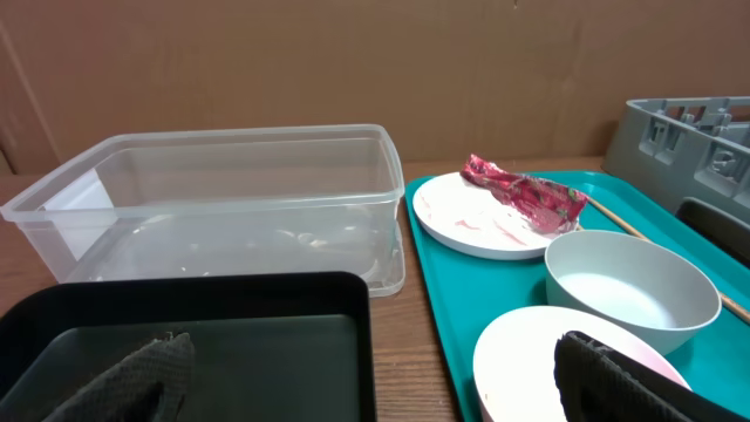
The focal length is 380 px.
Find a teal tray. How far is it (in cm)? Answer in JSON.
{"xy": [481, 287], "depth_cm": 35.6}
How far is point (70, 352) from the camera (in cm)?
29.8
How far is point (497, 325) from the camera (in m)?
0.252
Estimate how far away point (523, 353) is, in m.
0.262
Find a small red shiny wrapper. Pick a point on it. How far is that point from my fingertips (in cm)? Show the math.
Where the fingertips would meet: pixel (372, 347), depth ≈ 9.5 cm
Small red shiny wrapper: pixel (551, 203), depth ≈ 40.5 cm
Forward = object depth − fingertip depth = 40.5 − 9.5 = 31.0 cm
Right of the fingertips ≈ 18.7 cm
Down from the fingertips ≈ -4.3 cm
Straight-line distance = √(forward² + right² + down²) = √(31.0² + 18.7² + (-4.3)²) = 36.5 cm
